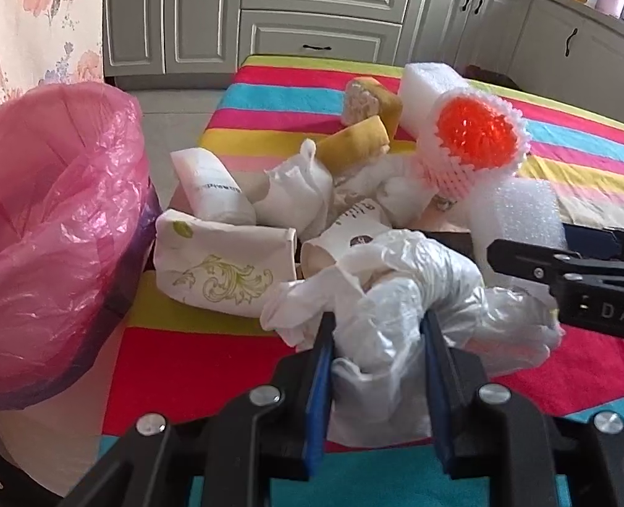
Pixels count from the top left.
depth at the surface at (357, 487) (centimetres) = 15.9
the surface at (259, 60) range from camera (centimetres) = 48.8
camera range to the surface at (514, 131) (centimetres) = 20.2
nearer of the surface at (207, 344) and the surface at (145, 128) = surface at (207, 344)
